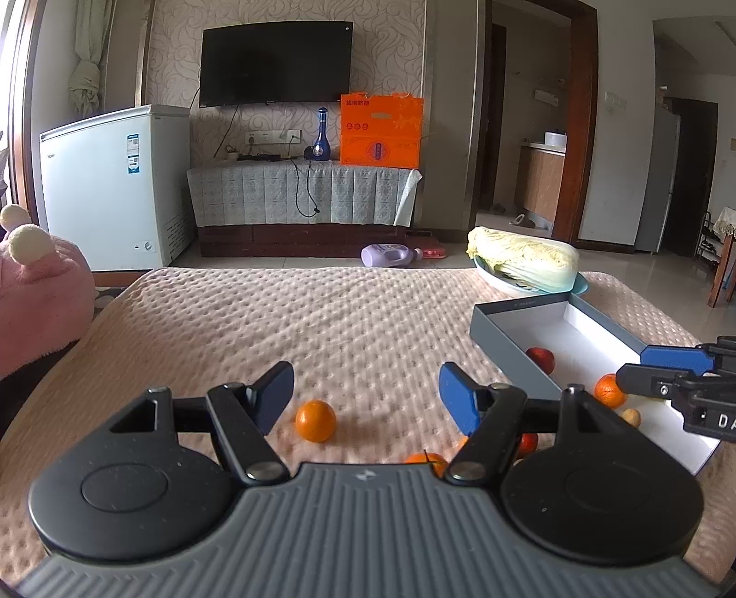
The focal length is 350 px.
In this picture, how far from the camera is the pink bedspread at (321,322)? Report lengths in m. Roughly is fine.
About 0.42 m

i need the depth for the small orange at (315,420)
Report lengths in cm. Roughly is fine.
About 24 cm

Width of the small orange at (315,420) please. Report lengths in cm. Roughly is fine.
About 3 cm

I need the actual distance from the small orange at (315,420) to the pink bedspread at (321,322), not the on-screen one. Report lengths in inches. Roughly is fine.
About 7 in

